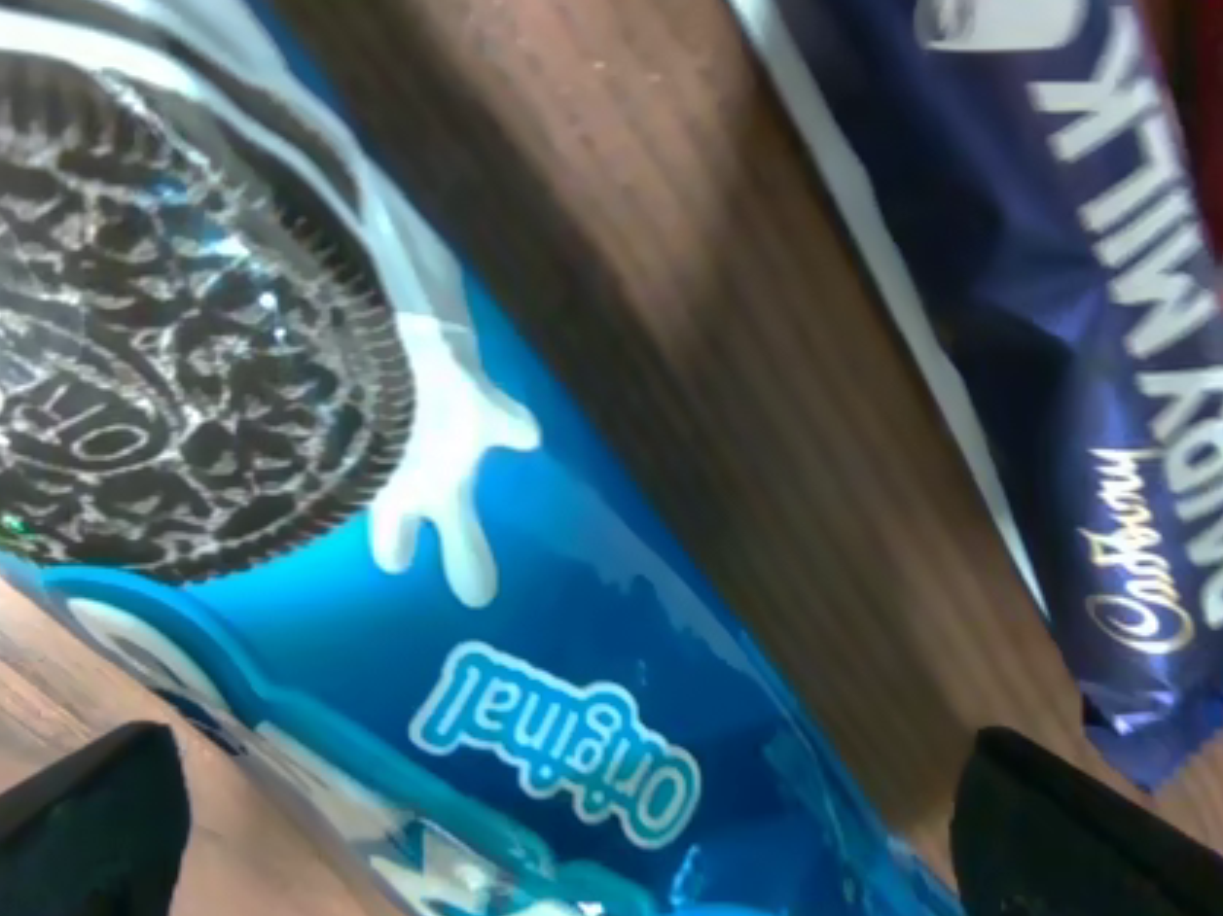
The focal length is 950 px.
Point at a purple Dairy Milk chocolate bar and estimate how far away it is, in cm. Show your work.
Location: (1110, 354)
Edges: (913, 357), (1199, 216)
Size in pixels = sqrt((1199 - 913)^2 + (357 - 216)^2) = 319 px
Physical size: about 3.3 cm
Depth = focal length * physical size / size in pixels = 950 * 3.3 / 319 = 9.8 cm
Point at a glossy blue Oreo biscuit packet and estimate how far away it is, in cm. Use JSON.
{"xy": [494, 643], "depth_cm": 7.3}
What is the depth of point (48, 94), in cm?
5.2
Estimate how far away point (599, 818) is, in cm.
8.2
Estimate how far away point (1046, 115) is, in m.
0.08
